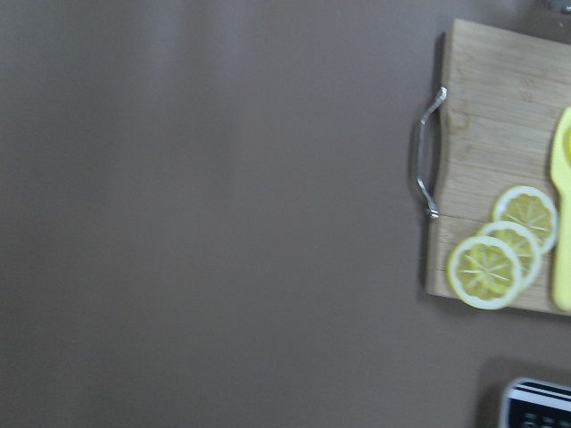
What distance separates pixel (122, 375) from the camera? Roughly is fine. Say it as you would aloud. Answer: three hundred fourteen millimetres
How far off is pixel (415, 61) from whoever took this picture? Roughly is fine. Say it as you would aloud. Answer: three hundred seventy millimetres
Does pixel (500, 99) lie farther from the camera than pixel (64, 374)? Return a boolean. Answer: true
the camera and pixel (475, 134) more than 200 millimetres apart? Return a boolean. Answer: true
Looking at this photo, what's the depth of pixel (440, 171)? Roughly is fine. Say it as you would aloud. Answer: three hundred fifty-three millimetres
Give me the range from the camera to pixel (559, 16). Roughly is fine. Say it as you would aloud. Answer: three hundred eighty-six millimetres
